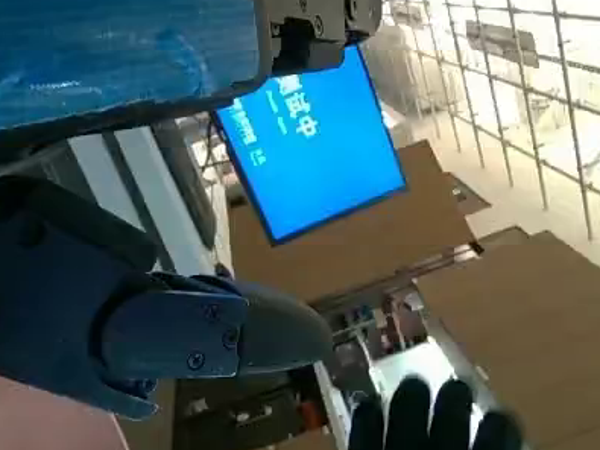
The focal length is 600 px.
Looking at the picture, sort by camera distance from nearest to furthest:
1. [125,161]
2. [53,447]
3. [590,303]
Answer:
[53,447], [125,161], [590,303]

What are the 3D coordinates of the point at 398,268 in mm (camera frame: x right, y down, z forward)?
(557, 243, 3435)

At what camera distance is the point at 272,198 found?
130.1 cm

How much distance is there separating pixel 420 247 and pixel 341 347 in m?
0.732

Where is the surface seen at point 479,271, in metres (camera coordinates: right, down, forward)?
(1.003, 0.258, 3.414)

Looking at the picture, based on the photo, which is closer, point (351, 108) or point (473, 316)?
point (351, 108)

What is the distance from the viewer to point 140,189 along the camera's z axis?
1029 millimetres

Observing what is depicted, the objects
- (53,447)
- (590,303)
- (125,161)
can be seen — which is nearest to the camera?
(53,447)

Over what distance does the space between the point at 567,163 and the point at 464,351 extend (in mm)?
1798

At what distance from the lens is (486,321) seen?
3.063 metres

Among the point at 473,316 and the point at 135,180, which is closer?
the point at 135,180

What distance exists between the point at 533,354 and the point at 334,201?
6.212 ft

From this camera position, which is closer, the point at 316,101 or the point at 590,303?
the point at 316,101

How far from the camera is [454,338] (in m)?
3.012

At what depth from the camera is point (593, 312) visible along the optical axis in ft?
9.731

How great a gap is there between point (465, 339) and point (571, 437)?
0.681 m

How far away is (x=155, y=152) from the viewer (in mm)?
1032

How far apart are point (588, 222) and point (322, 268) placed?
71.30 inches

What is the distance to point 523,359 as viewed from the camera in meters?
2.804

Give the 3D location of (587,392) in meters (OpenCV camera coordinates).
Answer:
(1.203, 0.703, 2.580)

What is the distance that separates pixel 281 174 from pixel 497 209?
11.311ft

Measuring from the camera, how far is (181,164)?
3.810 ft

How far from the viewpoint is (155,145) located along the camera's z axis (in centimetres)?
105.9
